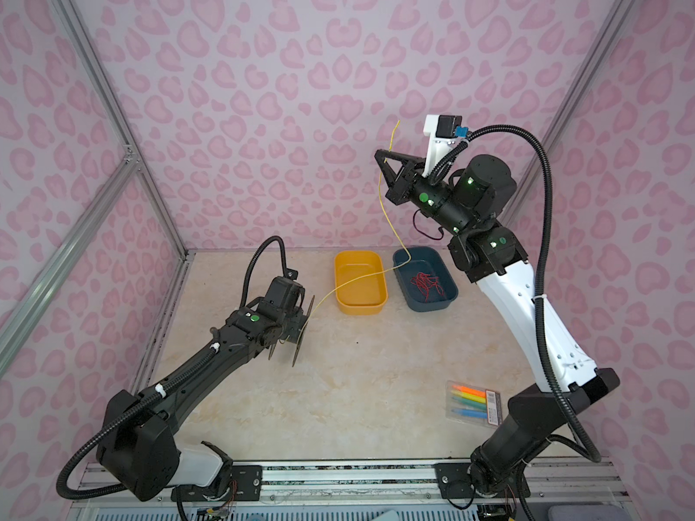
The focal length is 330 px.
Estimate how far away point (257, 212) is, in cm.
113.7
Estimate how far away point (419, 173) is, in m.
0.511
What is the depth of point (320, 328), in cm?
101.9
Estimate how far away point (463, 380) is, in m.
0.907
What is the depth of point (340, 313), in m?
1.049
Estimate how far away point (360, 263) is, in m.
1.125
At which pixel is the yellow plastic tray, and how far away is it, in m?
(360, 281), 0.782 m
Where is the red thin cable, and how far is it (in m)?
(424, 281), 1.077 m
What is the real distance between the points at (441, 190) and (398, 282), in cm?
64.4
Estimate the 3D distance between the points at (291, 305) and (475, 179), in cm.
39.1
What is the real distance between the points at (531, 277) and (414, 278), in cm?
64.9
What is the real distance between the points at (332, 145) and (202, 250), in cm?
64.3
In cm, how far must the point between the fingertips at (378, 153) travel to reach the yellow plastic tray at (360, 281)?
30.5
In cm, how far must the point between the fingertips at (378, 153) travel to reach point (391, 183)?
6.6
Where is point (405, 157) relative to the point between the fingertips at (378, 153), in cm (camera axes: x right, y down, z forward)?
3.7, 2.6, -4.9
